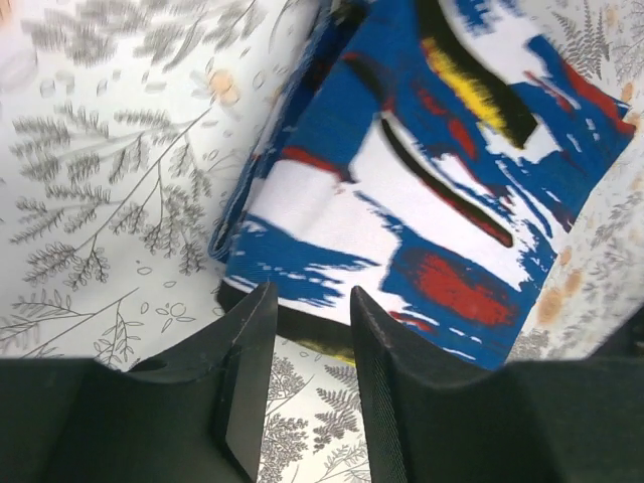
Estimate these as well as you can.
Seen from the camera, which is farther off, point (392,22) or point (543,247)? point (543,247)
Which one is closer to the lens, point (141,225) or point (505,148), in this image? point (141,225)
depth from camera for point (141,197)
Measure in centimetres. 19.5 centimetres
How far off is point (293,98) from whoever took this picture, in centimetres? 21.0 centimetres
